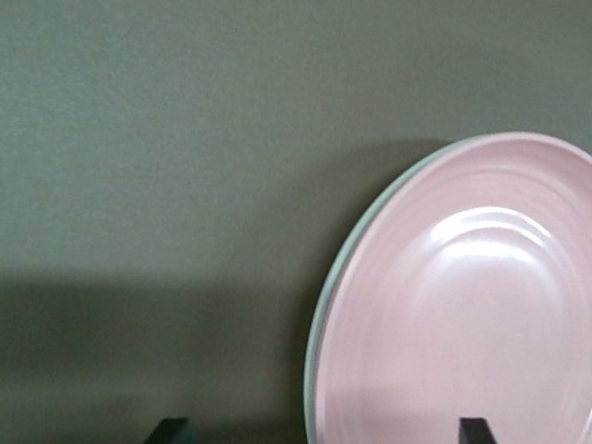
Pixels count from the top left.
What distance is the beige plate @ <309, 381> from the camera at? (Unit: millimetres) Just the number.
210
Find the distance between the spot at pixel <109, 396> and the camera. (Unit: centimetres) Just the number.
20.1
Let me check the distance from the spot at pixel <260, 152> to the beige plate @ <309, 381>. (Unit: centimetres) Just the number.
8.7
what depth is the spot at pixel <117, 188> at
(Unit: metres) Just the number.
0.201
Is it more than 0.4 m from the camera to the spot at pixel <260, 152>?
no
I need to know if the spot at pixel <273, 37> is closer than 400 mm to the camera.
yes
